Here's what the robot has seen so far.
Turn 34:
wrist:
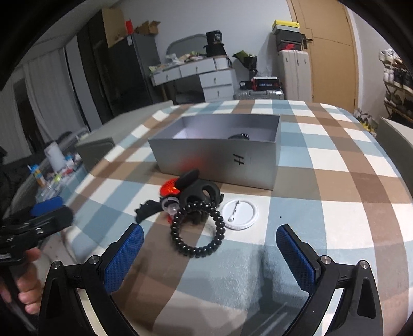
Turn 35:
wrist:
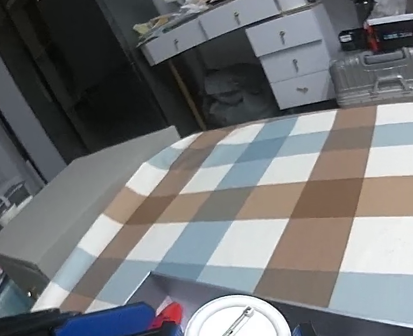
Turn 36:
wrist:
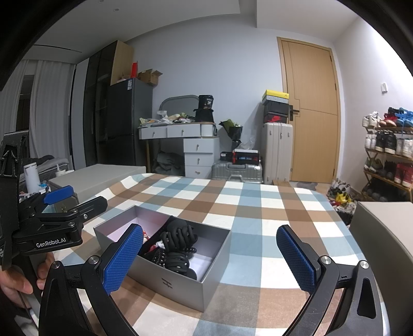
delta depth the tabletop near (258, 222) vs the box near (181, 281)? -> 201 mm.
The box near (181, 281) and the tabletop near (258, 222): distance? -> 241 mm.
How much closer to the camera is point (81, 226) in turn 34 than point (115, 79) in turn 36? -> 1541 mm.
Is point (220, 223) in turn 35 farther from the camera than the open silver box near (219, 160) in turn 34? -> Yes.
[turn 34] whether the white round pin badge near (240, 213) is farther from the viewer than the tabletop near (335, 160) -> No.
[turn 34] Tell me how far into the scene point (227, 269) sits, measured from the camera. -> 123 mm.
